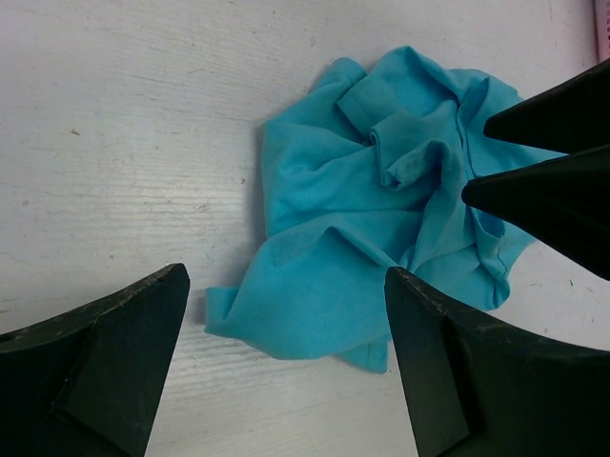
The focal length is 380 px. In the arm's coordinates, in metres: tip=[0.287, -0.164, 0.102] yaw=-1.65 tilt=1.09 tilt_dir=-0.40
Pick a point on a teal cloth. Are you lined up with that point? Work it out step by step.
Teal cloth: pixel (369, 161)
Where the gripper would land if lowered straight down: (214, 274)
Offset right in the image: about 0.088 m
Offset up in the image: about 0.073 m
Image right, in the arm's axes = (cos(yaw), sin(yaw)) = (cos(-1.65), sin(-1.65)) = (-0.079, -0.997)
Image up, in the arm's axes = (-sin(yaw), cos(yaw)) = (0.997, -0.079)
Move = offset right * image right + offset up * image up = 0.088 * (-0.079, -0.997) + 0.073 * (0.997, -0.079) = (0.066, -0.094) m
Target = tip + move = (0.287, -0.164) + (0.066, -0.094) = (0.353, -0.258) m
Distance to move = sqrt(0.066^2 + (-0.094)^2) = 0.115 m
Lined up (within 0.02 m)? 0.115 >= 0.02, so no
